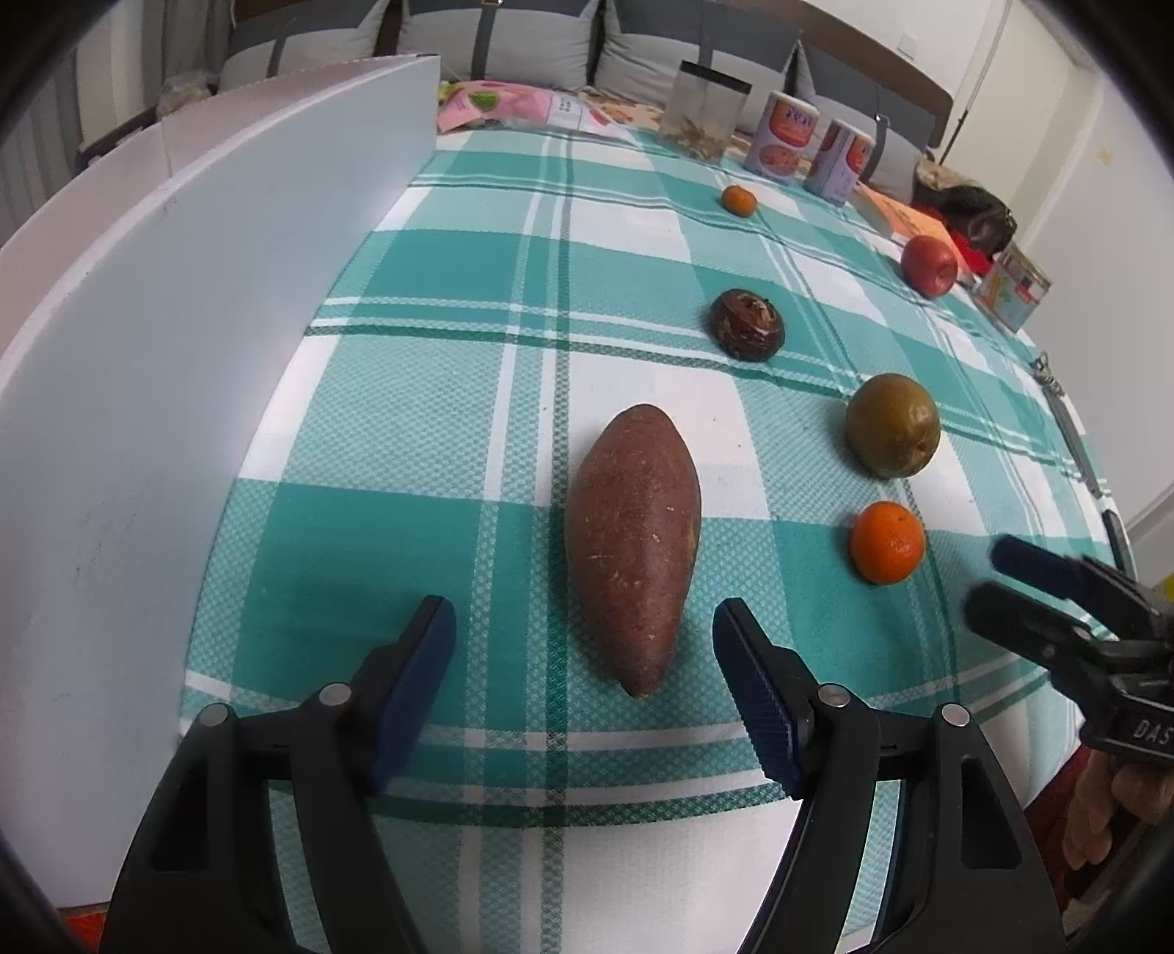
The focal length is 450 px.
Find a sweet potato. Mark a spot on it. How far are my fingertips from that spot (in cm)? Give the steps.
Where the fingertips would meet: pixel (580, 604), depth ≈ 13.1 cm
Sweet potato: pixel (633, 542), depth ≈ 11.3 cm
Forward = object depth - fingertip depth = 11.3 - 13.1 = -1.8 cm
Right of the fingertips ≈ 1.3 cm
Down from the fingertips ≈ -2.1 cm
Distance = sqrt(forward^2 + right^2 + down^2) = sqrt((-1.8)^2 + 1.3^2 + (-2.1)^2) = 3.1 cm
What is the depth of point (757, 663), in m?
0.087
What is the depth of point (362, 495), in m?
0.139
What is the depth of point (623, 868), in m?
0.092
